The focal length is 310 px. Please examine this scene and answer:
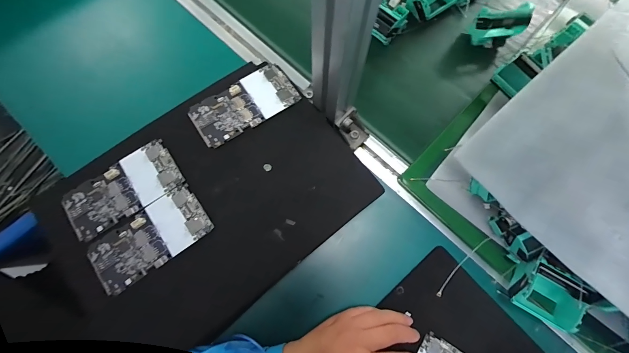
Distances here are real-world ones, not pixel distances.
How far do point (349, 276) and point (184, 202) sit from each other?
0.224 meters

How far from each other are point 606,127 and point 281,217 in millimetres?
366

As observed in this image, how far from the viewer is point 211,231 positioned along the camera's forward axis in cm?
35.1

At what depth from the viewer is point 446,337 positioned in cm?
37.1

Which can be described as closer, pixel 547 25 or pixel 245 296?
pixel 245 296

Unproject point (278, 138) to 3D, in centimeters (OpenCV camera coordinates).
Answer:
(-4.6, -4.8, 38.9)

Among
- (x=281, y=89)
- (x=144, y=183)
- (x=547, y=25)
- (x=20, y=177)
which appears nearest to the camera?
(x=144, y=183)

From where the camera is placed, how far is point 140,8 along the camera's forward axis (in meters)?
0.800

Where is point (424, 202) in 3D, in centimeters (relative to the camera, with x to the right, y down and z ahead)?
(14.7, 3.5, 41.0)

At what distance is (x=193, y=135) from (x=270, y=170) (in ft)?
0.342

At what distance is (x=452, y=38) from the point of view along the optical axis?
49.7 centimetres

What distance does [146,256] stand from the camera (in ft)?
1.125

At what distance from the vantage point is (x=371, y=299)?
387 mm

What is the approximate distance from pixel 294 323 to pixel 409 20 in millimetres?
477

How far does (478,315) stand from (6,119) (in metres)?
0.800

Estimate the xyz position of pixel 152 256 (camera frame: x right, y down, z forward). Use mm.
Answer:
(-181, 89, 342)

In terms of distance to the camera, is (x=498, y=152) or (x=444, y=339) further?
(x=444, y=339)

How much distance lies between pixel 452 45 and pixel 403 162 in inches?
8.79

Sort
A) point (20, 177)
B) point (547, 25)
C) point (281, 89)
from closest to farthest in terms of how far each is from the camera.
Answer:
point (281, 89)
point (547, 25)
point (20, 177)

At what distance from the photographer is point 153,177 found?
1.198 feet

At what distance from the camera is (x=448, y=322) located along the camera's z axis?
14.83 inches

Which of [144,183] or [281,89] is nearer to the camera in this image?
[144,183]

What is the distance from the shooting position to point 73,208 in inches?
14.01
